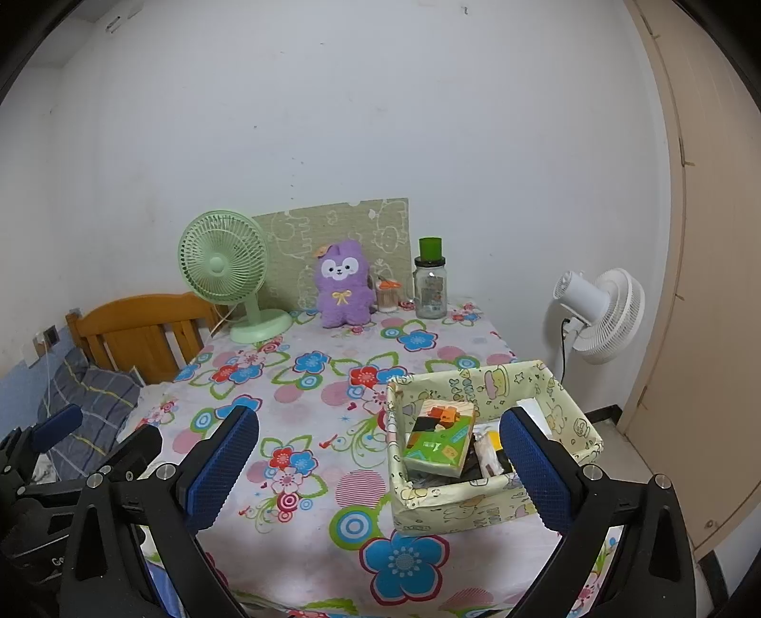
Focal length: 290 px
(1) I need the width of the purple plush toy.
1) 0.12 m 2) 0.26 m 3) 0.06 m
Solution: 1
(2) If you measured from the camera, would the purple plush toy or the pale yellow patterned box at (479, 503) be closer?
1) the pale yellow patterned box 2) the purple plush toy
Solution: 1
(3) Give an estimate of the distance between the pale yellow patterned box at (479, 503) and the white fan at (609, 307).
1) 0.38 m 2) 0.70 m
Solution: 2
